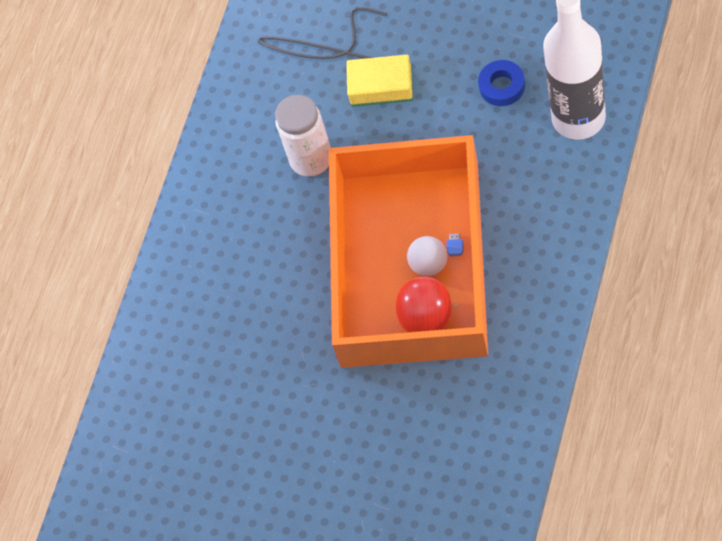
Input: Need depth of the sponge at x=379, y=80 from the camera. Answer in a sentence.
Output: The estimated depth of the sponge at x=379, y=80 from the camera is 2.92 m.
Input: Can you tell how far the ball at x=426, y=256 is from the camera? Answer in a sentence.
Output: The ball at x=426, y=256 sits 2.76 m from the camera.
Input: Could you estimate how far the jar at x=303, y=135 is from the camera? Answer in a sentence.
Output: Along the camera's viewing axis, the jar at x=303, y=135 is 2.81 m out.
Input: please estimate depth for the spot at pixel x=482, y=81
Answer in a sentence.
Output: The depth at the spot at pixel x=482, y=81 is 2.92 m.
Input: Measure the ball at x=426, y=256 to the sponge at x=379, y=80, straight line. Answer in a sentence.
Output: The distance separating the ball at x=426, y=256 and the sponge at x=379, y=80 is roughly 0.30 m.
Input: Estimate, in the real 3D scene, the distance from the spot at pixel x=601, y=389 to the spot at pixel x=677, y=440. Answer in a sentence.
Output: A straight line from the spot at pixel x=601, y=389 to the spot at pixel x=677, y=440 would be 0.17 m long.
